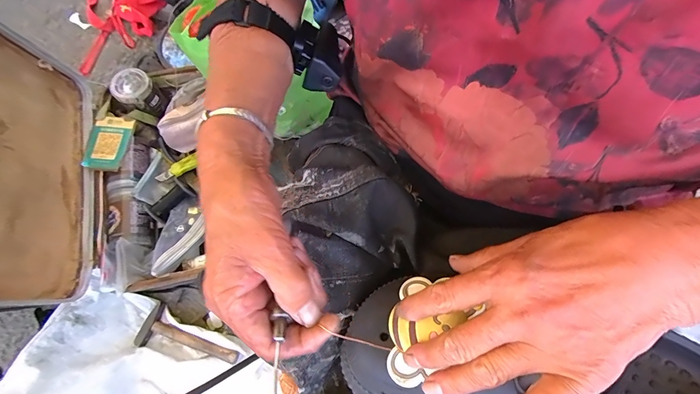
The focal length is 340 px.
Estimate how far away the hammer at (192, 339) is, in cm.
71.6
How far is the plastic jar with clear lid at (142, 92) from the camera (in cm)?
77.5
